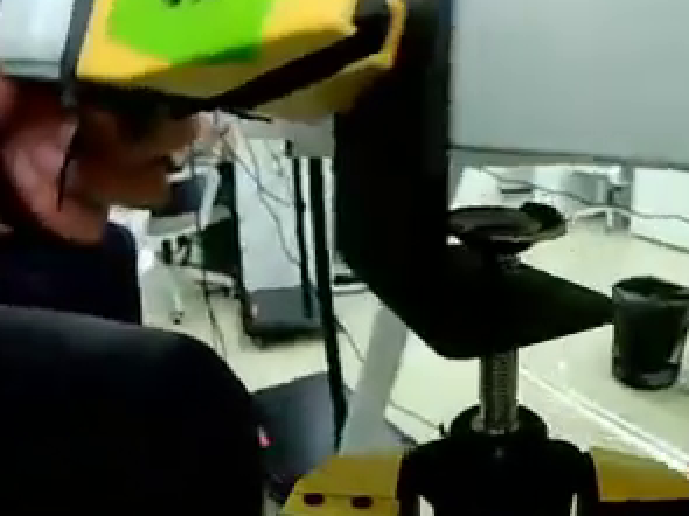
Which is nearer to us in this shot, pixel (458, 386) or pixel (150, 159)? Pixel (150, 159), by the look of it.
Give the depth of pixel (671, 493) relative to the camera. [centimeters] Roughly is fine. Its depth is about 7 centimeters.
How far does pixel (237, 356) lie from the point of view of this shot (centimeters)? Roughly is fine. It's roughly 165 centimeters from the lens.
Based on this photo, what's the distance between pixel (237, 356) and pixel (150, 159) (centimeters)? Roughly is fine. The distance is about 156 centimeters.
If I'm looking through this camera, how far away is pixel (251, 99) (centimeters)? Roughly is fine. Around 7 centimeters.
